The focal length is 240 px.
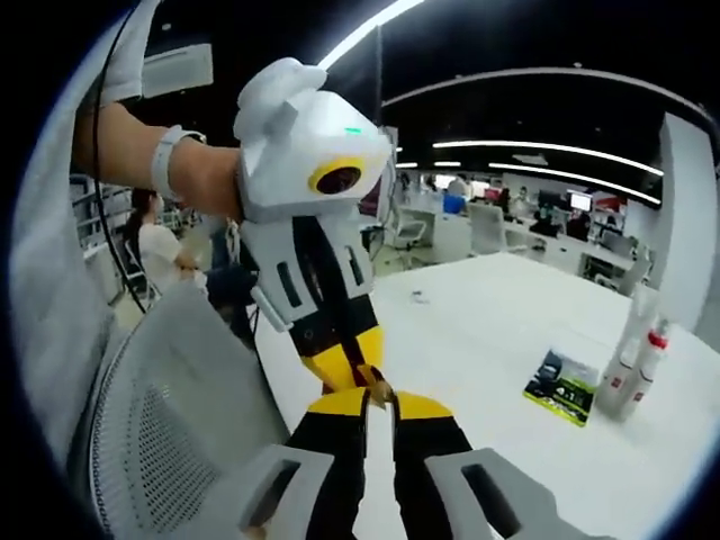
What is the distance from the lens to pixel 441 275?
71.5 centimetres

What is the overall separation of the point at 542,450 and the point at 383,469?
0.185 meters

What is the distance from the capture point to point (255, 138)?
0.085m

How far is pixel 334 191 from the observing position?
0.110 m

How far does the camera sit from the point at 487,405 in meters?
0.252

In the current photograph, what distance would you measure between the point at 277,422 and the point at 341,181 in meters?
0.263

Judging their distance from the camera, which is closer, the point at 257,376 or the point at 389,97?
the point at 257,376

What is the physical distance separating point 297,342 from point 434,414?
0.082 m

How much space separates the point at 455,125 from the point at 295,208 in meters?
4.976

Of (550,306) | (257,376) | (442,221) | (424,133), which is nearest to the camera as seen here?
(257,376)

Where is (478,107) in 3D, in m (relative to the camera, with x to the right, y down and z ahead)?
(1.667, -2.809, 2.789)

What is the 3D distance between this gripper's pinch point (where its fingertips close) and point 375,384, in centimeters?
1.2

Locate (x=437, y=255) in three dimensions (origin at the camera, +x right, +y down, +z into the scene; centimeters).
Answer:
(79.0, -33.3, 294.1)

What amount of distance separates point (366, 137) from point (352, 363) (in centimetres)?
12.8

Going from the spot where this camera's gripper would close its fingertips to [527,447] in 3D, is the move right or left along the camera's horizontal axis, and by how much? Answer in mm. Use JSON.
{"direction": "right", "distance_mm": 162}

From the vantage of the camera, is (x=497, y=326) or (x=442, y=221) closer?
(x=497, y=326)

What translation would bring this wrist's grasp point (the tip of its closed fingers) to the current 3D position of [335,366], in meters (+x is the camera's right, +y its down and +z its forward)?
(-0.034, -0.007, 0.003)

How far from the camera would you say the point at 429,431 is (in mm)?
71

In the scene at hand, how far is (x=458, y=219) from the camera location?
101.03 inches

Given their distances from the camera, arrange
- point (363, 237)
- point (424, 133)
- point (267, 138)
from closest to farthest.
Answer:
1. point (267, 138)
2. point (363, 237)
3. point (424, 133)

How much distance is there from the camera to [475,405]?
0.255m

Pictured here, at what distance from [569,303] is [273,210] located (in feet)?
2.531

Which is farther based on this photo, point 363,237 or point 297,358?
point 363,237

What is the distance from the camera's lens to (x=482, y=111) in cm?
290.5

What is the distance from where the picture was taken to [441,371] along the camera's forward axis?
0.320 meters

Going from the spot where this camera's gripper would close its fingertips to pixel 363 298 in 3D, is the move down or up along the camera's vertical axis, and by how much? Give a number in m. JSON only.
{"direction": "up", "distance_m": 0.045}

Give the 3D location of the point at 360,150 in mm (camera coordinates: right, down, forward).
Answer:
(-6, -57, 91)
